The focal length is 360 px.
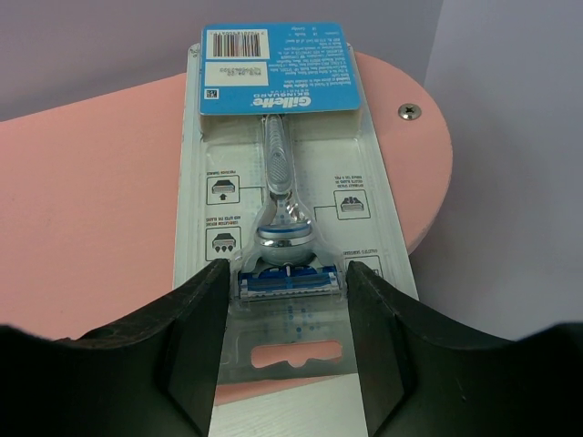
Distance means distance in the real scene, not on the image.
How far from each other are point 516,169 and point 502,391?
24.4cm

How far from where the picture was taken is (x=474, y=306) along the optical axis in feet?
1.192

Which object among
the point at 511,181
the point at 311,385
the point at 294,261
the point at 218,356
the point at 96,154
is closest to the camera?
the point at 218,356

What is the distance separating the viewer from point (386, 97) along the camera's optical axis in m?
0.207

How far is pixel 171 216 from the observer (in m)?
0.185

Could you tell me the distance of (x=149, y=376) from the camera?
67 millimetres

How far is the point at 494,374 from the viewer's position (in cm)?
4.5

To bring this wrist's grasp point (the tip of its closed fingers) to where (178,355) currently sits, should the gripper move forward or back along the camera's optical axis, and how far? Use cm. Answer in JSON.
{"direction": "back", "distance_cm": 6.6}

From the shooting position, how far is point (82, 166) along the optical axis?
212 mm

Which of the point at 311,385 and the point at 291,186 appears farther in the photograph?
the point at 311,385

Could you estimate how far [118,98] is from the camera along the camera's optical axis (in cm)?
23.9

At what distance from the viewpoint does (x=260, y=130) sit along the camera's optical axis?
180mm

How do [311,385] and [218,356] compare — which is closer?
[218,356]

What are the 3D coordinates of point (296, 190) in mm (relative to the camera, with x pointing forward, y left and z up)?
(160, -3, 12)

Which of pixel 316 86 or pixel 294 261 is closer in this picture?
pixel 294 261

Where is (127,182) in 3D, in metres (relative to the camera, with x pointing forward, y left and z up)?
(0.200, 0.091, 0.019)

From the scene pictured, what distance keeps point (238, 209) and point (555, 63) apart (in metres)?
0.184

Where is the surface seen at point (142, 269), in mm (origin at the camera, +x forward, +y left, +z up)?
(172, 71, -25)

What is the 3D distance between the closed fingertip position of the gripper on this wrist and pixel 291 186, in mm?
35

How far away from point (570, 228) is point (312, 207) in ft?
0.542

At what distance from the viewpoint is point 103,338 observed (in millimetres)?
70

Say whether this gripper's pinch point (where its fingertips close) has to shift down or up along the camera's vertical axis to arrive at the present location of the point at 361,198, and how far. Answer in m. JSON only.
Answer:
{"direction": "up", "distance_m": 0.027}

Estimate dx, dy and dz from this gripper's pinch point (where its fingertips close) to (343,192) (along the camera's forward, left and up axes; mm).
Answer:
(22, -29, 31)

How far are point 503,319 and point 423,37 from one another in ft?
0.836

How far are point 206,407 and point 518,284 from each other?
269mm

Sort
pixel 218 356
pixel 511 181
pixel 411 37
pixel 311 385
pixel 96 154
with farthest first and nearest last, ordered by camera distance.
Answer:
pixel 311 385, pixel 411 37, pixel 511 181, pixel 96 154, pixel 218 356

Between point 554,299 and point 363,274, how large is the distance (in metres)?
0.208
